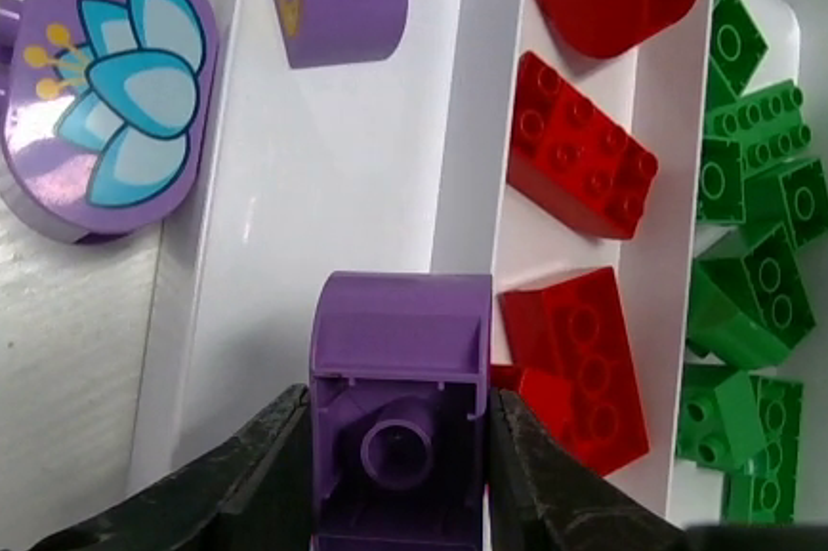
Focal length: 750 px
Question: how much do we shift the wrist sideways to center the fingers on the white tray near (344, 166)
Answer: 2.0 cm to the left

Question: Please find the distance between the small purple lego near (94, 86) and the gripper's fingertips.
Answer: 9.1 cm

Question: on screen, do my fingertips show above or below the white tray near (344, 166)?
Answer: below

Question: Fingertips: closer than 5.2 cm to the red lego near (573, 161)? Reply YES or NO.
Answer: NO

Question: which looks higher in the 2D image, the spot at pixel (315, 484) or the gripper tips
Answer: the gripper tips

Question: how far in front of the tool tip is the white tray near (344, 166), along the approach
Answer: 8.8 cm

